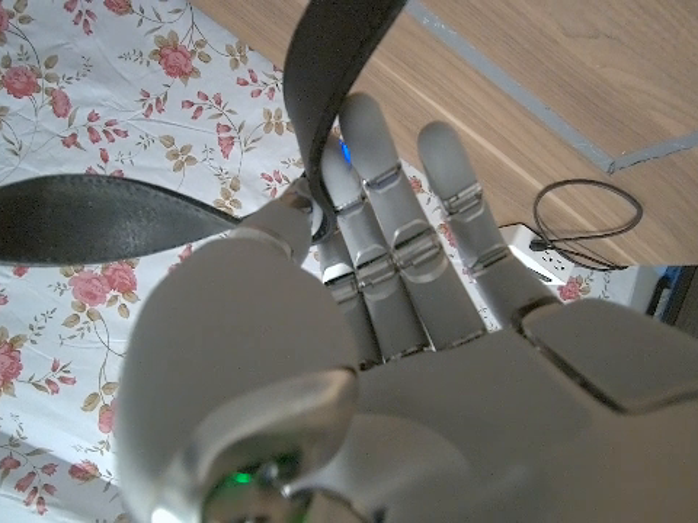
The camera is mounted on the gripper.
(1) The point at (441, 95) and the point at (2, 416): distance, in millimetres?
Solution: 785 mm
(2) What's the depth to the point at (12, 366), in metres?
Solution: 0.474 m
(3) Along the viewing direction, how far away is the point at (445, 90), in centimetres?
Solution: 43.7 cm
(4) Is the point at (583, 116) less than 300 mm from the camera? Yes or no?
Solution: no
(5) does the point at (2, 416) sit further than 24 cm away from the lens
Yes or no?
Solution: yes
